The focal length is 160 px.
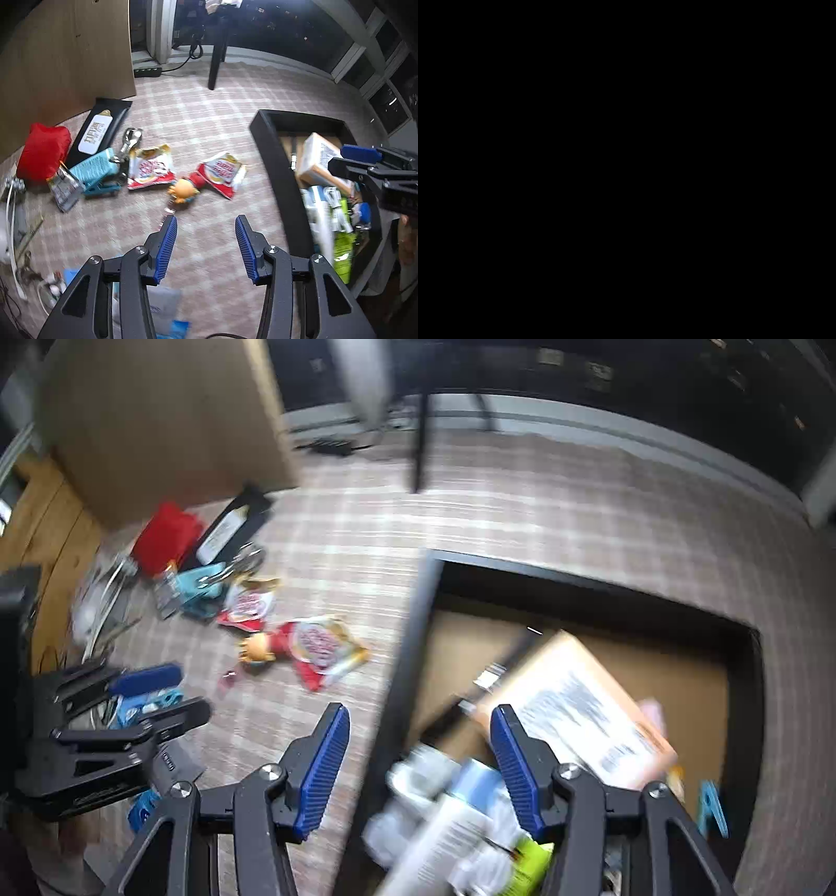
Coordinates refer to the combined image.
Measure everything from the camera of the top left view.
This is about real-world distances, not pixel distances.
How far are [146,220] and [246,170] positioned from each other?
155mm

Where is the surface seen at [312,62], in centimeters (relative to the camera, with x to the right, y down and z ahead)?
(46.3, -50.3, 43.9)

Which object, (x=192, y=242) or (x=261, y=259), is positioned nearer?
(x=261, y=259)

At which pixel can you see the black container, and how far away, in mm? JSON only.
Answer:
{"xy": [271, 156], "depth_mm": 219}

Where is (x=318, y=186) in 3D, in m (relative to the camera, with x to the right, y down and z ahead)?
(0.185, 0.014, 0.216)

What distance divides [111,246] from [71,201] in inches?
3.29

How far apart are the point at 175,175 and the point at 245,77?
0.29 meters

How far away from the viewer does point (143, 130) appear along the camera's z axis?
22.2cm

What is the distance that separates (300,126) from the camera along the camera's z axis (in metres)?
0.27

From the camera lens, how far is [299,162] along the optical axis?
0.26 m

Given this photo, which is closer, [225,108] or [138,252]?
[138,252]

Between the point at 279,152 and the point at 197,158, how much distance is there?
115 mm

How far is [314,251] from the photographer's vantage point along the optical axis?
0.16 metres

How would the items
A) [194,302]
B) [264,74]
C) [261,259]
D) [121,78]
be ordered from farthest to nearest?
[264,74] → [121,78] → [194,302] → [261,259]

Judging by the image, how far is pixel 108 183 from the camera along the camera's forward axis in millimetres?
180

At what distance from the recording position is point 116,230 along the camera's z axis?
0.17 metres

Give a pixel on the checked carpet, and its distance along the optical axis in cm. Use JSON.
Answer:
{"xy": [209, 110], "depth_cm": 25.9}

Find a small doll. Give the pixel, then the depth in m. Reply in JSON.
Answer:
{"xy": [182, 191], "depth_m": 0.186}

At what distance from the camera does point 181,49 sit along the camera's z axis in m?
0.30

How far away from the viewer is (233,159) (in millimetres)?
218
